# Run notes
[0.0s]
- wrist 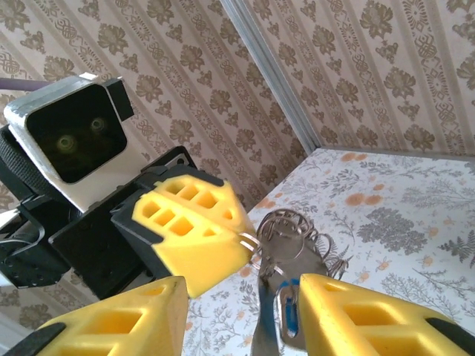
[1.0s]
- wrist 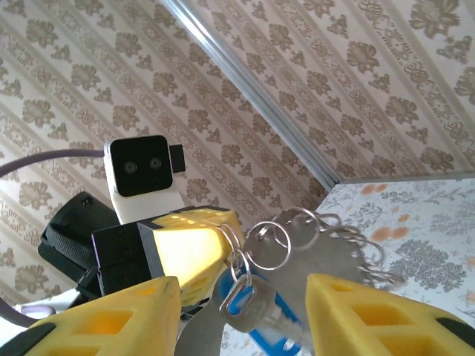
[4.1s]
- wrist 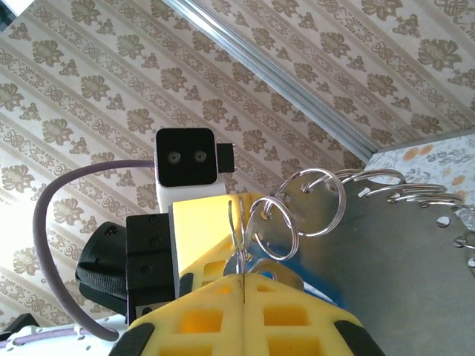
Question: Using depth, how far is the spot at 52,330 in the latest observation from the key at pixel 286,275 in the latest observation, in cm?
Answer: My estimate is 32.5 cm.

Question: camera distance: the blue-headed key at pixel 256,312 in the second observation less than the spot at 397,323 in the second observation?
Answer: Nope.

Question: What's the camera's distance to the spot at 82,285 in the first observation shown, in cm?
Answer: Close to 73.4 cm.

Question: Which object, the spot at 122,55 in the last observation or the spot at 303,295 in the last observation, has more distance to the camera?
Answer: The spot at 122,55 in the last observation sits farther back.

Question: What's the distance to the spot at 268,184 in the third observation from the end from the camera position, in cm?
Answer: Roughly 93.1 cm.

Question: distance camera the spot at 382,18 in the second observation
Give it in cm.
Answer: It's 47.0 cm away.

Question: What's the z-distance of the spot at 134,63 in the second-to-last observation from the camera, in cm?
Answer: Looks like 77.0 cm.

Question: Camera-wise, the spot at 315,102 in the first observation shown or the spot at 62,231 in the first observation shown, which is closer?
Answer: I'd say the spot at 62,231 in the first observation shown.

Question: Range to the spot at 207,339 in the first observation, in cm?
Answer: I'd say 55.1 cm.

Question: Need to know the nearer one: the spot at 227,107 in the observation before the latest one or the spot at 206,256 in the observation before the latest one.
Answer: The spot at 206,256 in the observation before the latest one sits closer.

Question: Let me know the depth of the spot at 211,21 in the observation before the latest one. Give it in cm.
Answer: The spot at 211,21 in the observation before the latest one sits about 78.1 cm away.

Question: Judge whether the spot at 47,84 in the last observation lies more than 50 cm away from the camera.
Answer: Yep.

